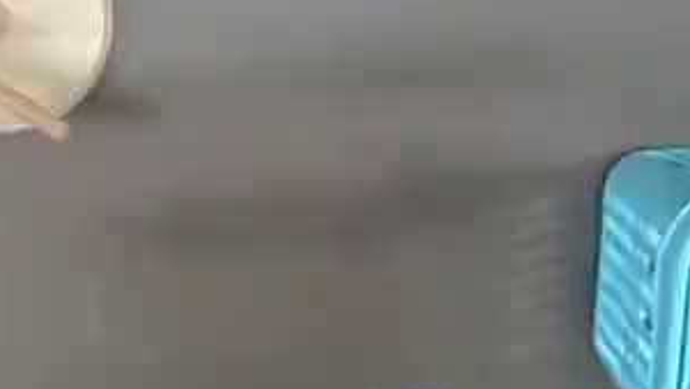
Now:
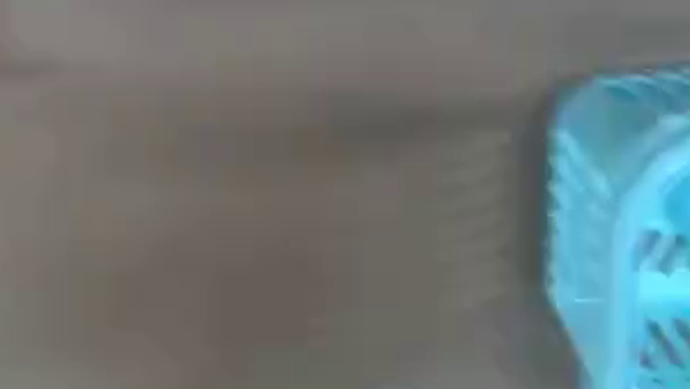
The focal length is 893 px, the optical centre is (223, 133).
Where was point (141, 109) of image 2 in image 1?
[234, 154]
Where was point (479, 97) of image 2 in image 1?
[538, 161]
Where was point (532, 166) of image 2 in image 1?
[588, 231]
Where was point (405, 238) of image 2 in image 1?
[465, 287]
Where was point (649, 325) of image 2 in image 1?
out of view
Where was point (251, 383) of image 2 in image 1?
out of view
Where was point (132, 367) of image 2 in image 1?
out of view
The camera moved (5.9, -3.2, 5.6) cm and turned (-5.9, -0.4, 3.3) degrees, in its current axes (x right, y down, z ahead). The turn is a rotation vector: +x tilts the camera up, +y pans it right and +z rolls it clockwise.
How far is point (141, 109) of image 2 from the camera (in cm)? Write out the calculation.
Match in image 1: (234, 154)
Lens distortion: small
Without the rotation = (234, 154) rotated by (5.9, 0.4, -3.3) degrees = (239, 61)
Shift in x = 239 - 141 = 98 px
Pixels from centre = 239 - 223 = 16 px
Depth = (focal length × move right - pixels from centre × move ahead) / shift = (893 × 5.9 - 16 × 5.6) / 98 = (5268.7 - 89.6) / 98 = 5179.1 / 98 = 52.8 cm
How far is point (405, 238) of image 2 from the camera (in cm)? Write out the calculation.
Match in image 1: (465, 287)
Lens distortion: small
Without the rotation = (465, 287) rotated by (5.9, 0.4, -3.3) degrees = (475, 180)
Shift in x = 475 - 405 = 70 px
Pixels from centre = 475 - 223 = 252 px
Depth = (focal length × move right - pixels from centre × move ahead) / shift = (893 × 5.9 - 252 × 5.6) / 70 = (5268.7 - 1411.2) / 70 = 3857.5 / 70 = 55.1 cm
